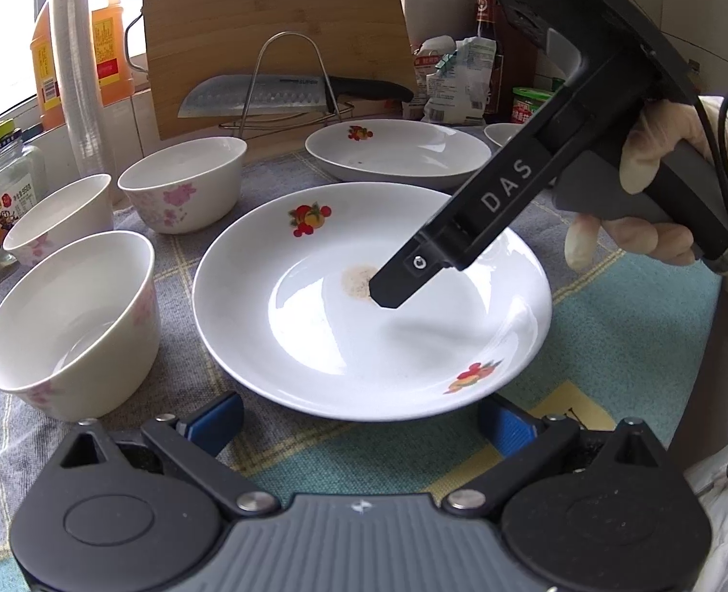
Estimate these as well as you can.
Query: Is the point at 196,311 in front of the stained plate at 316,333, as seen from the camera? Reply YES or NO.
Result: YES
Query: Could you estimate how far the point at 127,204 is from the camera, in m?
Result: 0.317 metres
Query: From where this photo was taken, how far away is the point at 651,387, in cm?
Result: 14.9 centimetres
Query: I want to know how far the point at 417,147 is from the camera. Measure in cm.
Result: 38.2 centimetres
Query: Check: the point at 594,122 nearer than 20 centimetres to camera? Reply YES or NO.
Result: YES
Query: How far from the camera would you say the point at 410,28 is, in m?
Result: 0.478 metres
